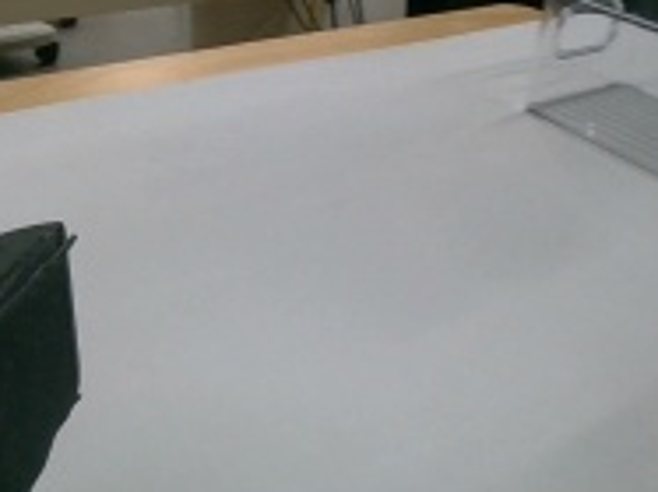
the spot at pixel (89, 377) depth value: 0.24 metres
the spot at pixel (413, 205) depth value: 0.35 metres
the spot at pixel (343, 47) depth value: 0.57 metres
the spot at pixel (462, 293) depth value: 0.29 metres
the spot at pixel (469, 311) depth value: 0.28 metres
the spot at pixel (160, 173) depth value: 0.35 metres
